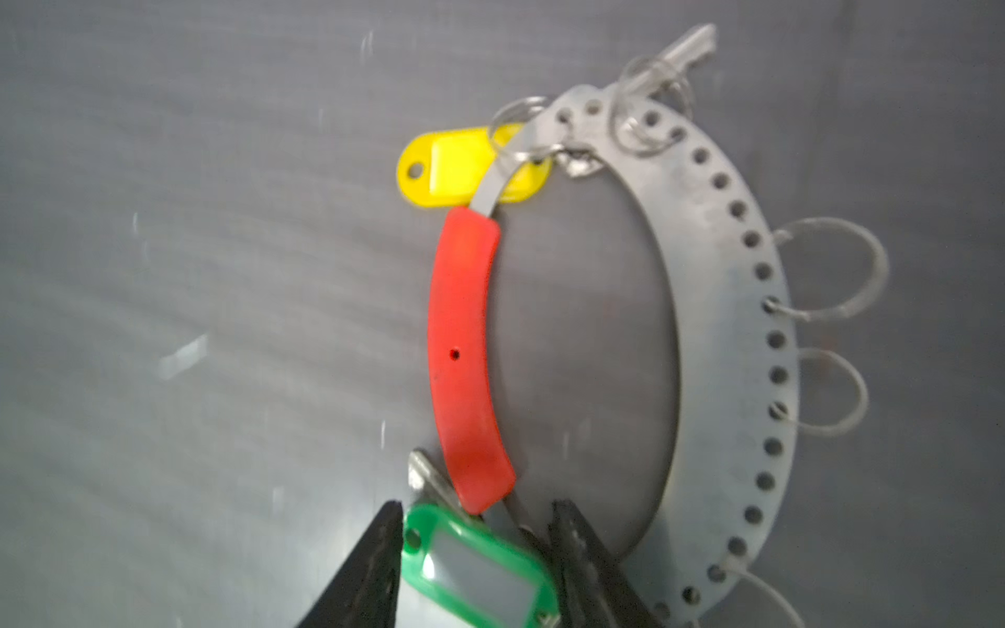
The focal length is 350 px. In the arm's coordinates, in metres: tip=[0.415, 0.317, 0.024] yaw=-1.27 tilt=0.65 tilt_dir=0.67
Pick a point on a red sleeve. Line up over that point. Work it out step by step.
Red sleeve: at (468, 354)
Going straight down, the gripper lands at: (479, 511)
Error right in the picture ≈ -0.002 m
Error up in the picture ≈ 0.041 m
Picture right, in the arm's axes = (cos(yaw), sin(yaw)) = (cos(-1.27), sin(-1.27)) = (0.296, -0.955)
Picture up, in the arm's axes = (-sin(yaw), cos(yaw)) = (0.955, 0.296)
Move = error right × picture right + error up × picture up = -0.002 × (0.296, -0.955) + 0.041 × (0.955, 0.296) = (0.039, 0.014) m
Target = tip + move = (0.415, 0.317) + (0.039, 0.014) = (0.454, 0.331) m
Length of the move = √(0.039² + 0.014²) = 0.041 m
Lined up before moving (within 0.02 m)? 0.041 ≥ 0.02, so no
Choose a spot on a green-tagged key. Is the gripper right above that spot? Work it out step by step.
Green-tagged key: at (424, 479)
Going straight down, the gripper lands at: (479, 511)
Error right in the picture ≈ -0.018 m
Error up in the picture ≈ 0.007 m
Picture right, in the arm's axes = (cos(yaw), sin(yaw)) = (cos(-1.27), sin(-1.27)) = (0.296, -0.955)
Picture up, in the arm's axes = (-sin(yaw), cos(yaw)) = (0.955, 0.296)
Move = error right × picture right + error up × picture up = -0.018 × (0.296, -0.955) + 0.007 × (0.955, 0.296) = (0.001, 0.019) m
Target = tip + move = (0.415, 0.317) + (0.001, 0.019) = (0.416, 0.336) m
Length of the move = √(0.001² + 0.019²) = 0.019 m
Lined up (within 0.02 m)? 0.019 < 0.02, so yes
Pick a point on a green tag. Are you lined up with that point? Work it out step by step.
Green tag: at (479, 571)
Going straight down, the gripper lands at: (479, 511)
Error right in the picture ≈ -0.001 m
Error up in the picture ≈ -0.016 m
Picture right, in the arm's axes = (cos(yaw), sin(yaw)) = (cos(-1.27), sin(-1.27)) = (0.296, -0.955)
Picture up, in the arm's axes = (-sin(yaw), cos(yaw)) = (0.955, 0.296)
Move = error right × picture right + error up × picture up = -0.001 × (0.296, -0.955) + (-0.016) × (0.955, 0.296) = (-0.016, -0.004) m
Target = tip + move = (0.415, 0.317) + (-0.016, -0.004) = (0.399, 0.313) m
Length of the move = √((-0.016)² + (-0.004)²) = 0.016 m
Lined up (within 0.02 m)? 0.016 < 0.02, so yes
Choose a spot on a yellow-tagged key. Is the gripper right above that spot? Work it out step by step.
Yellow-tagged key: at (685, 47)
Going straight down, the gripper lands at: (479, 511)
Error right in the picture ≈ 0.062 m
Error up in the picture ≈ 0.124 m
Picture right, in the arm's axes = (cos(yaw), sin(yaw)) = (cos(-1.27), sin(-1.27)) = (0.296, -0.955)
Picture up, in the arm's axes = (-sin(yaw), cos(yaw)) = (0.955, 0.296)
Move = error right × picture right + error up × picture up = 0.062 × (0.296, -0.955) + 0.124 × (0.955, 0.296) = (0.137, -0.023) m
Target = tip + move = (0.415, 0.317) + (0.137, -0.023) = (0.552, 0.294) m
Length of the move = √(0.137² + (-0.023)²) = 0.139 m
Lined up (within 0.02 m)? 0.139 ≥ 0.02, so no
